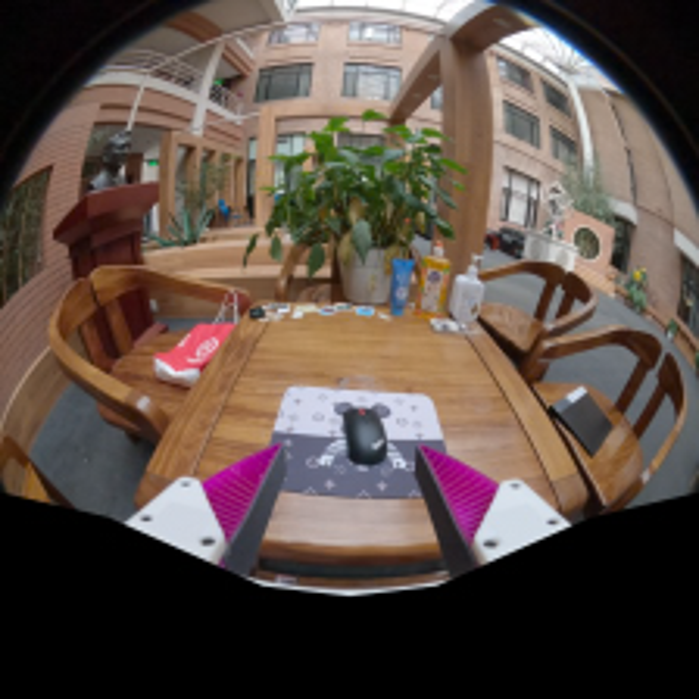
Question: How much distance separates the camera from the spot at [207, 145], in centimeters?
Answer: 433.1 centimeters

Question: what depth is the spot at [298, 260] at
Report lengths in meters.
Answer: 1.256 meters

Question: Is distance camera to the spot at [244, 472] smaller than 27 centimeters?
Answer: yep

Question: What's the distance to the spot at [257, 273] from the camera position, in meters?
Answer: 1.808 meters

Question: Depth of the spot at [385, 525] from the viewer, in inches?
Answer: 10.5 inches

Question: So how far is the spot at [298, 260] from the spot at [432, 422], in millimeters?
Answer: 1072 millimeters

